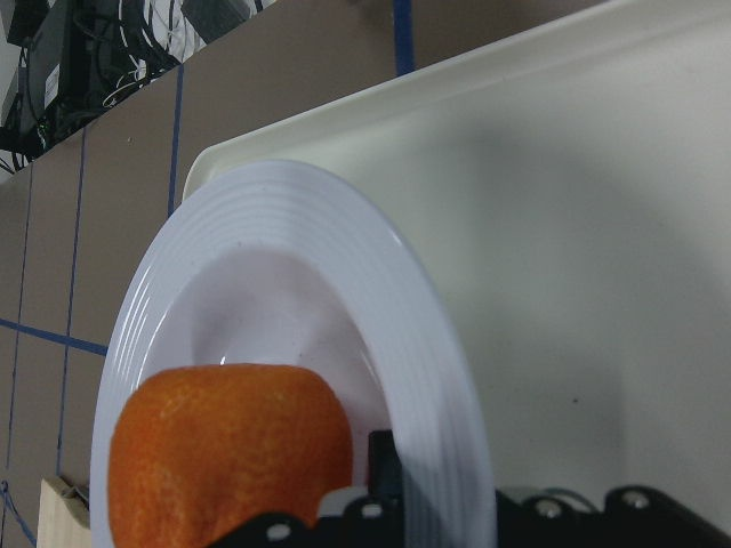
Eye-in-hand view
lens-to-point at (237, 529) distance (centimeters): 10.7
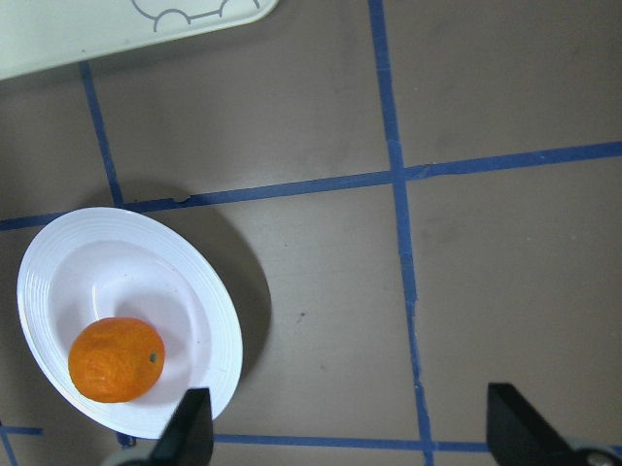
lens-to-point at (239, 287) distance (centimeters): 39.8
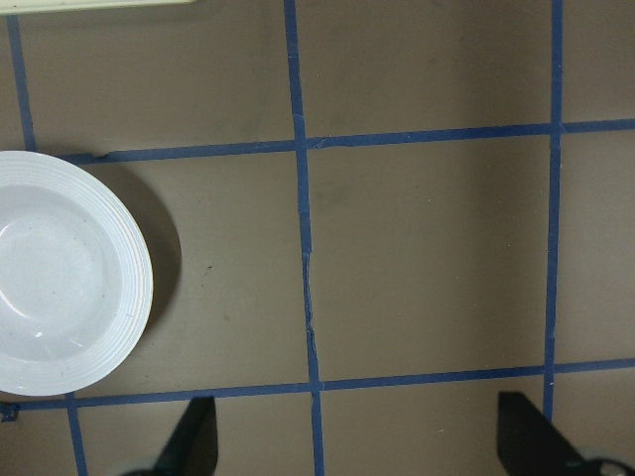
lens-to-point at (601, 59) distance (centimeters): 42.2
